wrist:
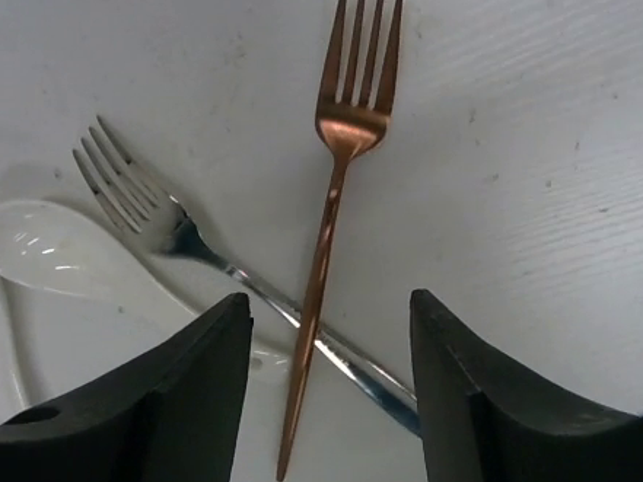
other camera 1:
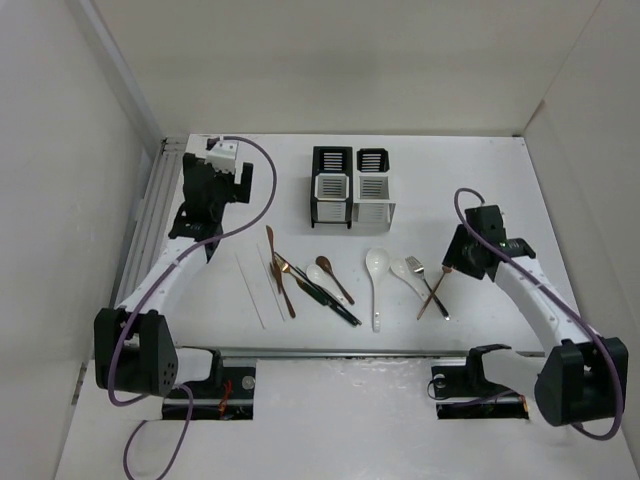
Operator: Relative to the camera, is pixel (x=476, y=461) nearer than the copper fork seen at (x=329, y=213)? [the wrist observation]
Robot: yep
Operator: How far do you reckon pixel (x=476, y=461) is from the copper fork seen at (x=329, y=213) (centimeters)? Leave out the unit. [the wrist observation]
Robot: 15.5
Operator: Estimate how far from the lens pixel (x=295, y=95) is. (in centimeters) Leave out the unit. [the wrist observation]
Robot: 20.8
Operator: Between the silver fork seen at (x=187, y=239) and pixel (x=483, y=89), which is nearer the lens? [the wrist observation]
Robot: pixel (x=483, y=89)
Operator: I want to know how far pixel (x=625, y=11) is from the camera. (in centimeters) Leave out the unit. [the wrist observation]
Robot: 17.8
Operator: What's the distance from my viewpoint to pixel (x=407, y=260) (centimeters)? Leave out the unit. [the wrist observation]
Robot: 22.3
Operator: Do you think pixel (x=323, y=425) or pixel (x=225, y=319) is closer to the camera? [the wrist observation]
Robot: pixel (x=225, y=319)
